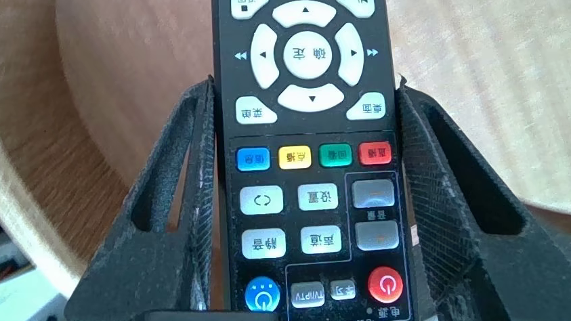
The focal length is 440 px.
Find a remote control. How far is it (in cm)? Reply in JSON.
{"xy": [311, 173], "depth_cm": 11.1}
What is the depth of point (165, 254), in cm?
7.5
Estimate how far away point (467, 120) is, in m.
0.216
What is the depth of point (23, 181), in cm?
21.3
